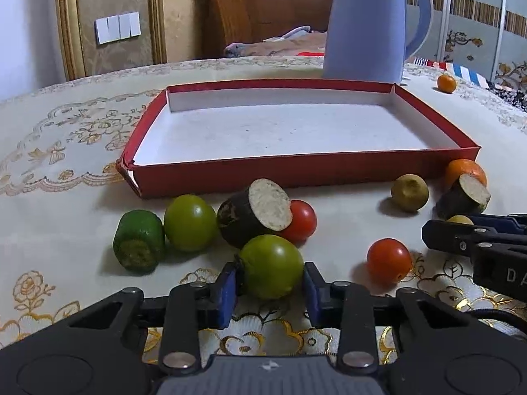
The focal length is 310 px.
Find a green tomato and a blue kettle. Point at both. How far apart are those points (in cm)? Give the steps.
Green tomato: pixel (271, 266), depth: about 13.8 cm
Blue kettle: pixel (366, 19), depth: about 42.7 cm
Offset across the image: about 36.2 cm
Depth offset = 42.7 - 13.8 = 28.9 cm
Total distance = sqrt(offset across the image^2 + depth offset^2) = sqrt(36.2^2 + 28.9^2) = 46.3 cm
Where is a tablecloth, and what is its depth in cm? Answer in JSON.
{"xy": [48, 170], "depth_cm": 26.1}
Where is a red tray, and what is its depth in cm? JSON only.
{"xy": [293, 170], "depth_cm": 22.7}
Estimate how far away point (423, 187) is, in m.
0.213
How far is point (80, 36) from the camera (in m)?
0.731
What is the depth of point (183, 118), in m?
0.351
